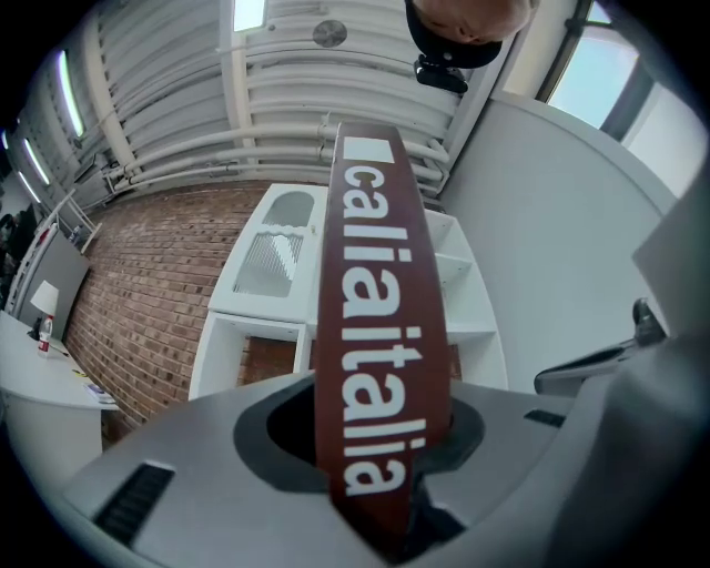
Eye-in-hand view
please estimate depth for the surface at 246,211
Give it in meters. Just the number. 1.029
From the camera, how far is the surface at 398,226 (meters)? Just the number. 0.073
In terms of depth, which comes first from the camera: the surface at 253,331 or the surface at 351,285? surface at 351,285
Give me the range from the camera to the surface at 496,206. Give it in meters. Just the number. 0.841
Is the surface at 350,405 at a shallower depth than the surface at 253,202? yes
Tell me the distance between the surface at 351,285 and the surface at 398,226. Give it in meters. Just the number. 0.036
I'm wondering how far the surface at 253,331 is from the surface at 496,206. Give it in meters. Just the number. 1.457
